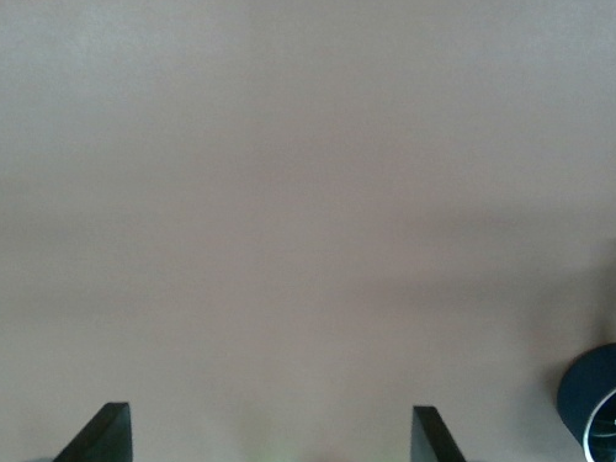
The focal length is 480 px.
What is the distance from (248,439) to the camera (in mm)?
688

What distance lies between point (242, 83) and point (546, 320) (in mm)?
499

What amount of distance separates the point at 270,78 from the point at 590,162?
39.8 centimetres

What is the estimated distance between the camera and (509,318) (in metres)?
0.63

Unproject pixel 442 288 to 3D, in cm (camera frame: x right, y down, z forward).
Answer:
(17.6, 7.6, 62.2)

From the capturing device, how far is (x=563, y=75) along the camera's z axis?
55.0 cm

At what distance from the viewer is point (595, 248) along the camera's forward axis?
1.992 feet

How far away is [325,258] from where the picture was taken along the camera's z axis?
2.002ft

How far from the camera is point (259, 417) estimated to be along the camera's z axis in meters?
0.68

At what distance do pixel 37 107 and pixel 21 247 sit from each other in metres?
0.18

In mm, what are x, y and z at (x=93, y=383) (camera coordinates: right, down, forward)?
(-303, 215, 662)

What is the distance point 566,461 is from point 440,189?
0.47 meters

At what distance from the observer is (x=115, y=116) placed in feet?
1.84

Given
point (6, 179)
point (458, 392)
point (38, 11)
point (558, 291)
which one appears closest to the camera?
point (38, 11)

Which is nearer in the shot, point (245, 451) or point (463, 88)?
point (463, 88)

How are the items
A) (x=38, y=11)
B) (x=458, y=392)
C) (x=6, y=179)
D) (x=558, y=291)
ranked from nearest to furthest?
(x=38, y=11), (x=6, y=179), (x=558, y=291), (x=458, y=392)

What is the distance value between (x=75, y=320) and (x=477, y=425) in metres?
0.58

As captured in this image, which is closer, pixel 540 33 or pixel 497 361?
pixel 540 33

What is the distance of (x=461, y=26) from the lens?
536 mm

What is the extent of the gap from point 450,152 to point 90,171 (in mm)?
436

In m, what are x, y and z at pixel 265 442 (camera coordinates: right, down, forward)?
(-0.062, 0.311, 0.689)

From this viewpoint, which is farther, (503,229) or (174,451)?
(174,451)

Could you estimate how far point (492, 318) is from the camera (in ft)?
2.08
